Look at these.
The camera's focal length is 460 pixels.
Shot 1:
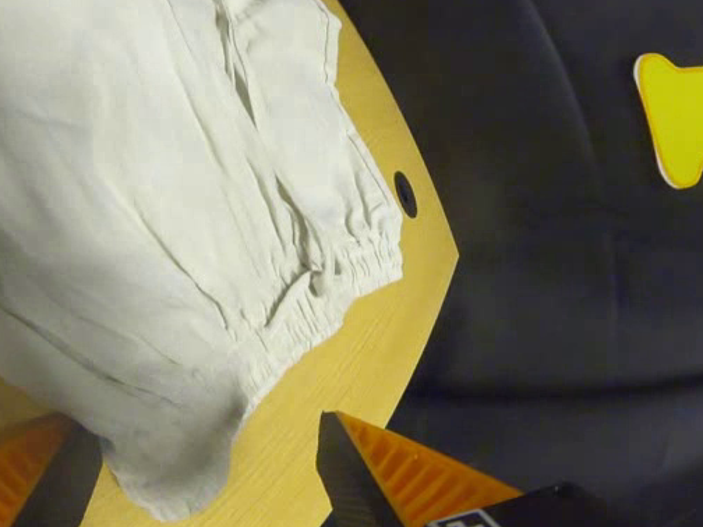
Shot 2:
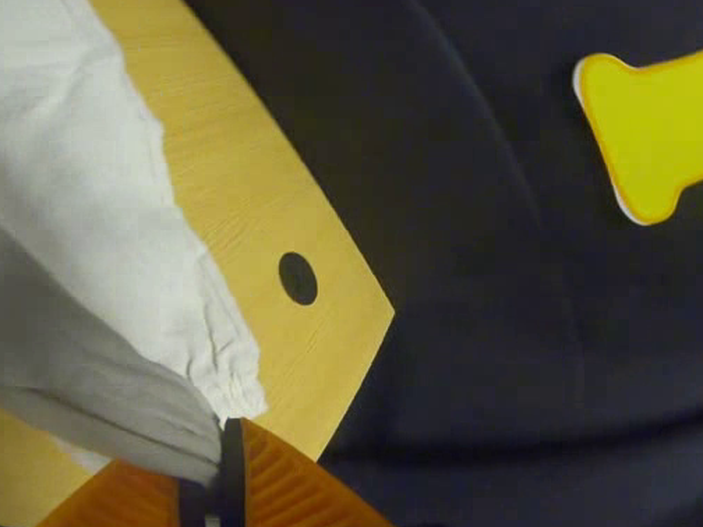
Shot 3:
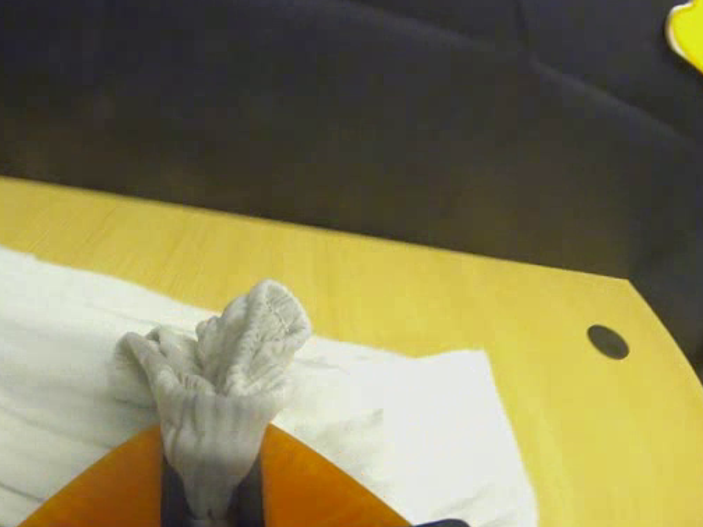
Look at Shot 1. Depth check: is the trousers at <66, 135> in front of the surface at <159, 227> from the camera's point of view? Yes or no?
Yes
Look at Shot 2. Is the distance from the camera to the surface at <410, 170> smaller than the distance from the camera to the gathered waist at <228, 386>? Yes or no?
No
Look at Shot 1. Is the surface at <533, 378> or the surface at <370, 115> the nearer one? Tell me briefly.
It looks like the surface at <370, 115> is nearer.
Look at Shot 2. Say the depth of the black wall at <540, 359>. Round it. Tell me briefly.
50 cm or so.
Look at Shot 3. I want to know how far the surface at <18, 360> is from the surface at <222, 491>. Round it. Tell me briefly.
Close to 16 cm.
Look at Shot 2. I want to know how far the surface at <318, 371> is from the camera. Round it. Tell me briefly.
39 cm from the camera.
